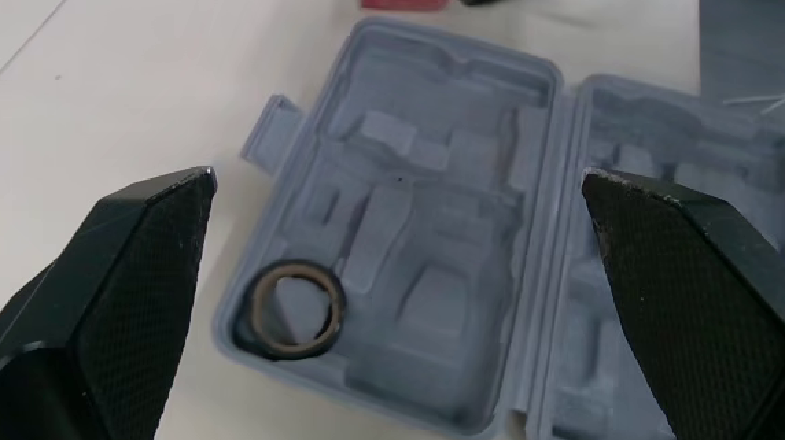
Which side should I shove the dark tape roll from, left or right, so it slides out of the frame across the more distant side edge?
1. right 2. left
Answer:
2
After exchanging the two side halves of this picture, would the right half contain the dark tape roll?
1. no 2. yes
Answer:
2
